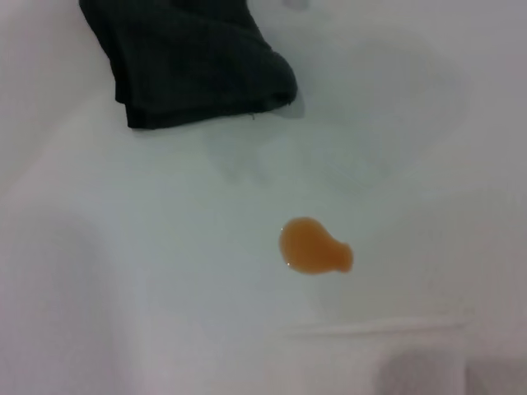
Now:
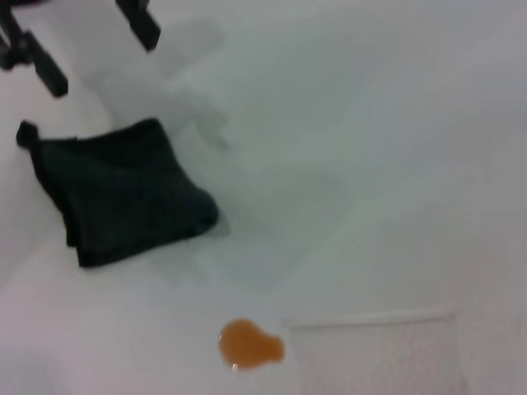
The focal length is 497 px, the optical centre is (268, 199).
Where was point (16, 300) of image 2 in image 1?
[55, 154]
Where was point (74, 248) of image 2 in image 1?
[123, 105]
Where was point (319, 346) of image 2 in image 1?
[392, 263]
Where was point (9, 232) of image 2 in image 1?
[48, 72]
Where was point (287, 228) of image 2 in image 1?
[373, 119]
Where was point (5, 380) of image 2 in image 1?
[42, 242]
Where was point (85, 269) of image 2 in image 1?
[134, 131]
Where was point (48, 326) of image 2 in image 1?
[91, 189]
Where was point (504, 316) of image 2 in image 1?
out of view
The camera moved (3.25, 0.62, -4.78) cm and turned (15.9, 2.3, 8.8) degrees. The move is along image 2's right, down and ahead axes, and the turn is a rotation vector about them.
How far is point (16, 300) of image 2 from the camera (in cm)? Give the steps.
Same point in image 1: (55, 154)
Lens distortion: small
With the camera's turn undone = (55, 154) rotated by (-15.9, -2.3, -8.8) degrees = (32, 330)
Parallax in y = 330 − 300 = 30 px
Pixels from centre = 330 − 199 = 131 px
Depth = (focal length × move down − pixels from centre × move ahead) ÷ parallax = (497 × 0.62 − 131 × (-4.78)) ÷ 30 = (308.14 − (-626.18)) ÷ 30 = 934.32 ÷ 30 = 31.1 cm
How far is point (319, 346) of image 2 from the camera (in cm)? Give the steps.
Same point in image 1: (392, 263)
Lens distortion: small
With the camera's turn undone = (392, 263) rotated by (-15.9, -2.3, -8.8) degrees = (399, 390)
Parallax in x = 399 − 319 = 80 px
Pixels from centre = 399 − 268 = 131 px
Depth = (focal length × move right − pixels from centre × move ahead) ÷ parallax = (497 × 3.25 − 131 × (-4.78)) ÷ 80 = (1615.25 − (-626.18)) ÷ 80 = 2241.43 ÷ 80 = 28.0 cm
